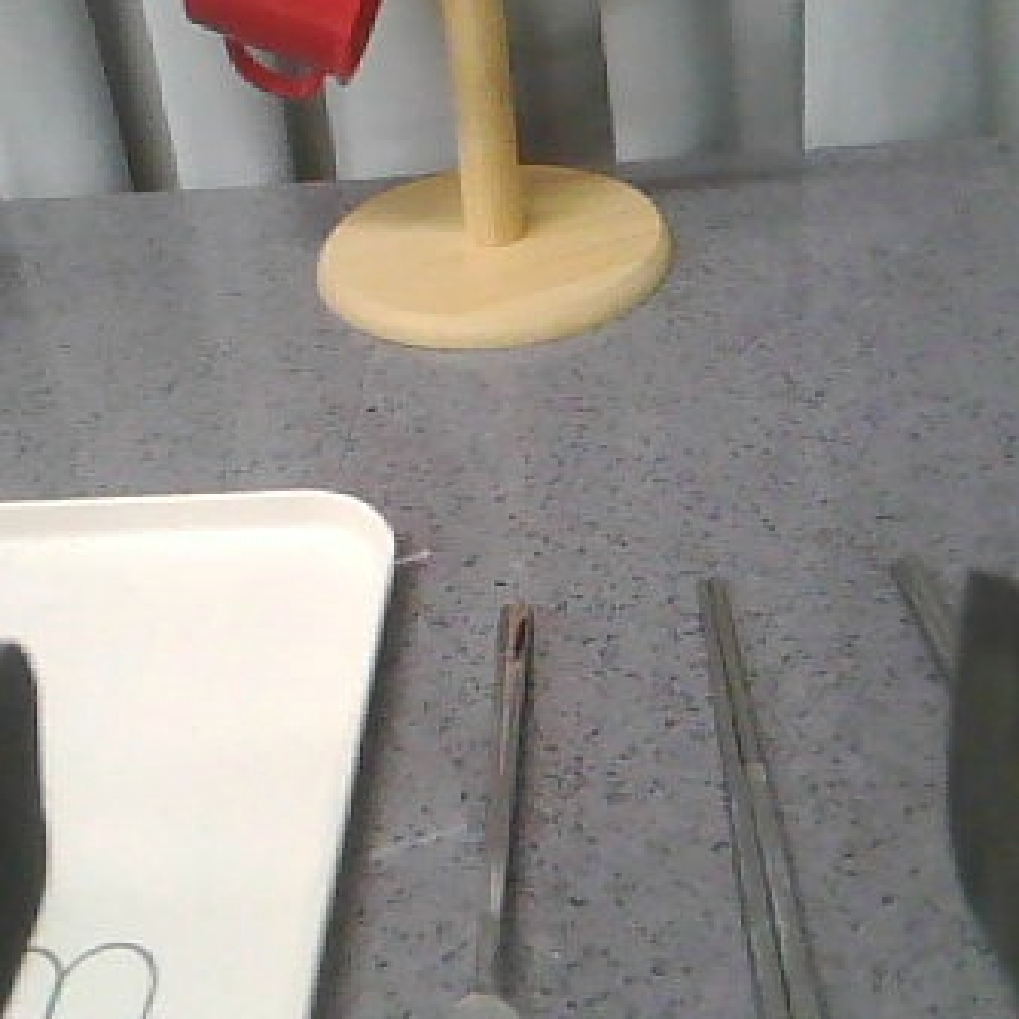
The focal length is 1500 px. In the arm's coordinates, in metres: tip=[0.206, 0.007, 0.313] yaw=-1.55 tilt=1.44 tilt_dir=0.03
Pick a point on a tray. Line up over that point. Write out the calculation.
Tray: at (202, 633)
Going straight down, the gripper lands: below the image
Offset right in the image ≈ -0.113 m
Offset up in the image ≈ 0.257 m
Image right, in the arm's axes = (cos(yaw), sin(yaw)) = (cos(-1.55), sin(-1.55)) = (0.021, -1.000)
Image up, in the arm's axes = (-sin(yaw), cos(yaw)) = (1.000, 0.021)
Move = offset right · image right + offset up · image up = -0.113 · (0.021, -1.000) + 0.257 · (1.000, 0.021) = (0.255, 0.118) m
New position = tip + move = (0.206, 0.007) + (0.255, 0.118) = (0.461, 0.125) m
Length of the move = √(0.255² + 0.118²) = 0.281 m
Already lined up (within 0.02 m)? 0.281 ≥ 0.02, so no
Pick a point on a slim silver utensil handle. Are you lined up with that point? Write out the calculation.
Slim silver utensil handle: at (517, 620)
Going straight down, the gripper lands: below the image
Offset right in the image ≈ -0.021 m
Offset up in the image ≈ 0.250 m
Image right, in the arm's axes = (cos(yaw), sin(yaw)) = (cos(-1.55), sin(-1.55)) = (0.021, -1.000)
Image up, in the arm's axes = (-sin(yaw), cos(yaw)) = (1.000, 0.021)
Move = offset right · image right + offset up · image up = -0.021 · (0.021, -1.000) + 0.250 · (1.000, 0.021) = (0.250, 0.026) m
New position = tip + move = (0.206, 0.007) + (0.250, 0.026) = (0.456, 0.033) m
Length of the move = √(0.250² + 0.026²) = 0.251 m
Lined up (within 0.02 m)? 0.251 ≥ 0.02, so no
